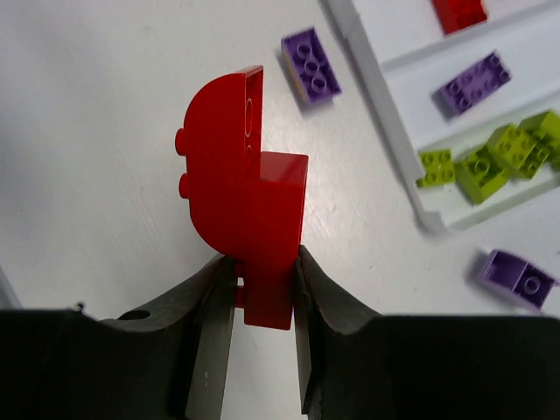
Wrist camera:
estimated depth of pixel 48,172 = 29.5 cm
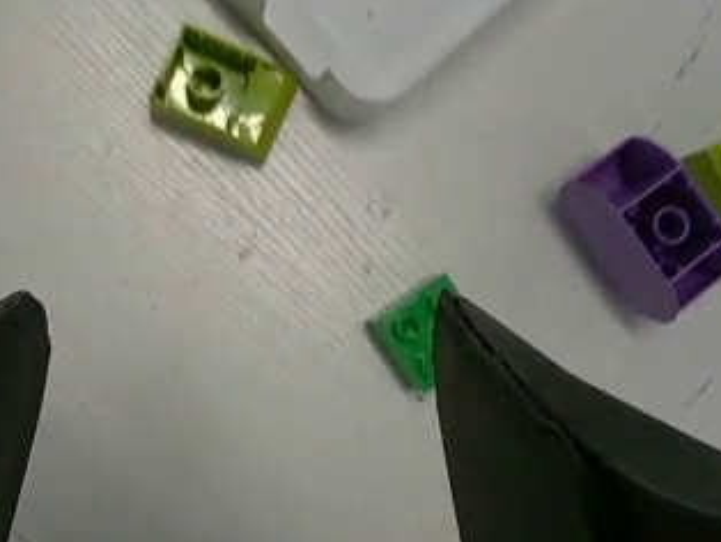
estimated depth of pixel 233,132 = 32.0 cm
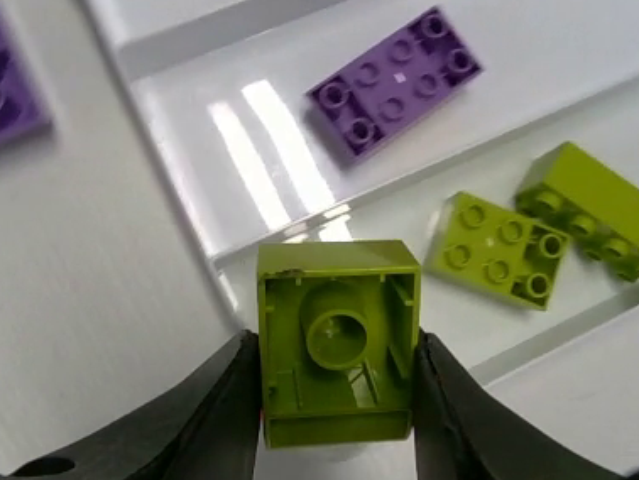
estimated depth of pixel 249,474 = 12.8 cm
